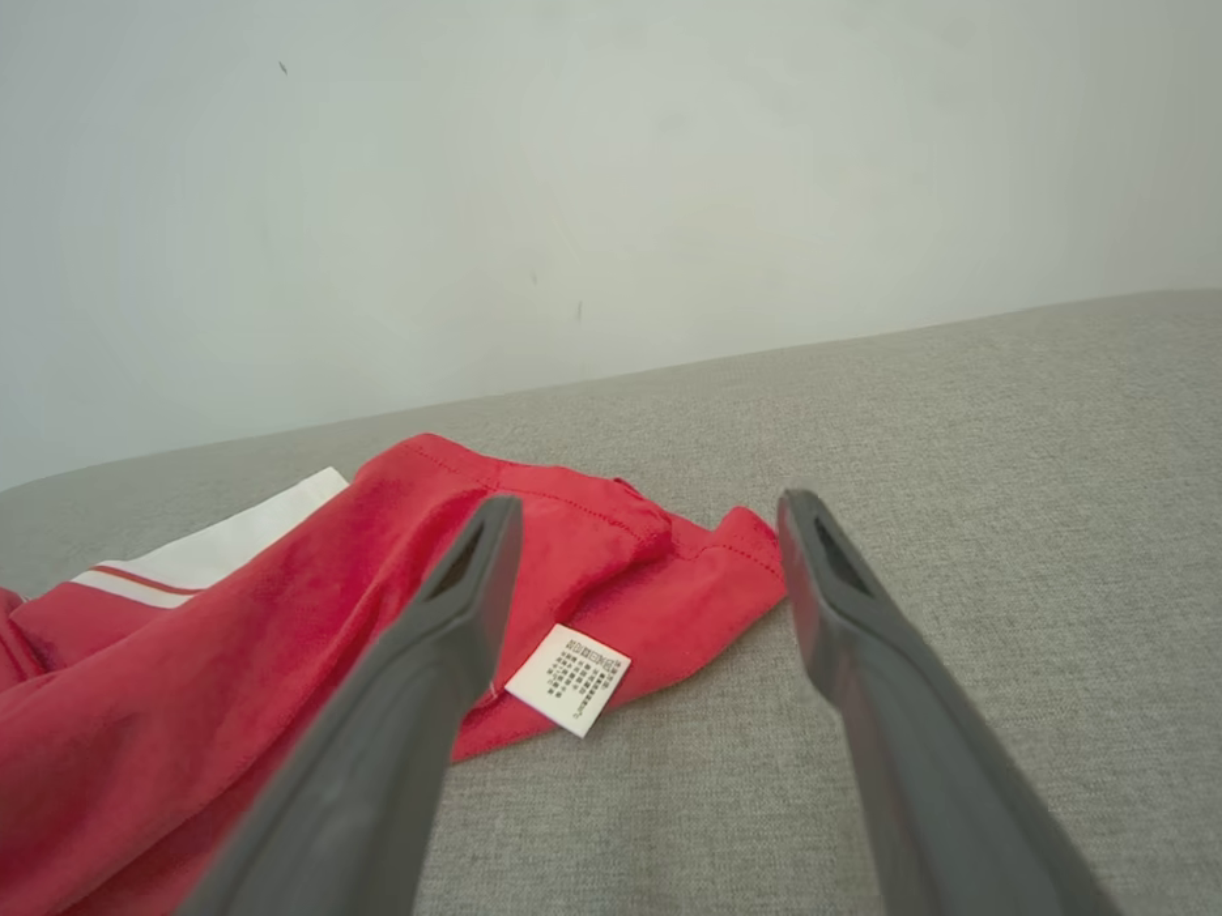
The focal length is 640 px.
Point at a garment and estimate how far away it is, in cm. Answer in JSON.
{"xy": [96, 719], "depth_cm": 17.2}
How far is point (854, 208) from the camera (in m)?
0.550
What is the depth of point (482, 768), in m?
0.195
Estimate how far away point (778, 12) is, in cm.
48.1
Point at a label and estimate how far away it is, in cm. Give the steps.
Location: (569, 677)
Endpoints: (542, 715), (593, 640)
Apparent span = sqrt((593 - 542)^2 + (715 - 640)^2) = 91 px
Actual span: about 2.7 cm
Distance from the camera = focal length * actual span / apparent span = 640 * 2.7 / 91 = 19.0 cm
